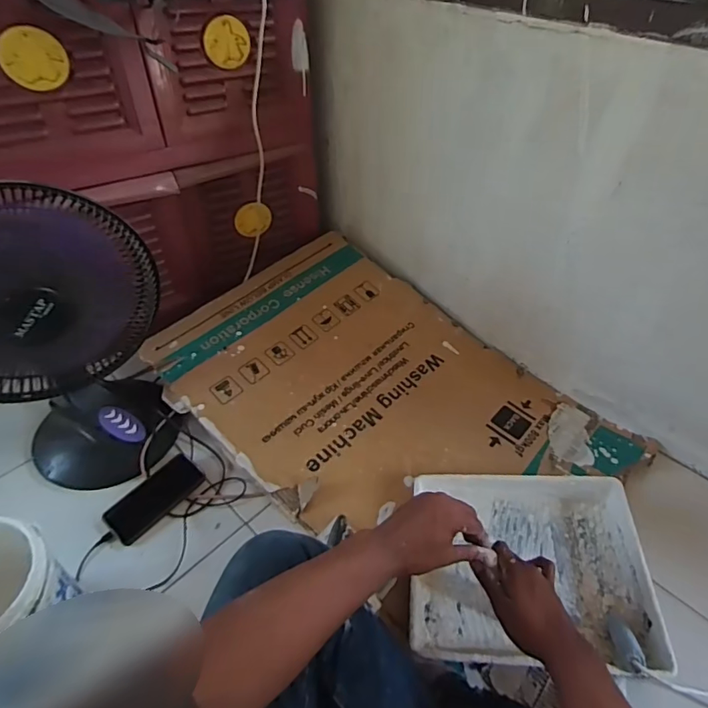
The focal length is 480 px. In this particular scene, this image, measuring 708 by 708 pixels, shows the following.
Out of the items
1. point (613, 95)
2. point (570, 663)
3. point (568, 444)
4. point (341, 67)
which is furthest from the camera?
point (341, 67)

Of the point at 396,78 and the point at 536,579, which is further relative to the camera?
the point at 396,78

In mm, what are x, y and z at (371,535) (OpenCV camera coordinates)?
(24, 212, 595)

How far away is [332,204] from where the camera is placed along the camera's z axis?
137.0 centimetres

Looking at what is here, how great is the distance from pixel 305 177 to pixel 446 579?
974 mm

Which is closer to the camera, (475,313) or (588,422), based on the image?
(588,422)

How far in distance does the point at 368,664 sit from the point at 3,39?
1.04 metres

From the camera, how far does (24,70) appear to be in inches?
32.11

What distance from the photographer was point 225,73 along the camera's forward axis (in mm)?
985

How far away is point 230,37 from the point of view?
94.5cm

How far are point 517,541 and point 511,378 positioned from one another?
408 mm

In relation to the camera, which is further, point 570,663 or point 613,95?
point 613,95

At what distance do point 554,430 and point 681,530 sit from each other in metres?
0.28

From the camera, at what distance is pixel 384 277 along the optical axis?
126.4 cm

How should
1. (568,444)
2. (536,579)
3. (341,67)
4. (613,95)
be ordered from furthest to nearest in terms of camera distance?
(341,67) > (568,444) > (613,95) > (536,579)

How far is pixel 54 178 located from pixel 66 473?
56.2cm

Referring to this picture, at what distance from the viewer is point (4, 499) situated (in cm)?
98.8

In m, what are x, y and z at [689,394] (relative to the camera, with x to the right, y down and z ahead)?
(0.625, 0.074, 0.856)

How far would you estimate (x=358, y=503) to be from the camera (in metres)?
0.91

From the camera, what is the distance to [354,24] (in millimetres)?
1011

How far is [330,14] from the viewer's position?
3.401 feet

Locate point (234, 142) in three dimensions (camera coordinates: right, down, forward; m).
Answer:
(-0.268, -0.484, 1.084)

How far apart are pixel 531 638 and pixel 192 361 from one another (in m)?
0.82
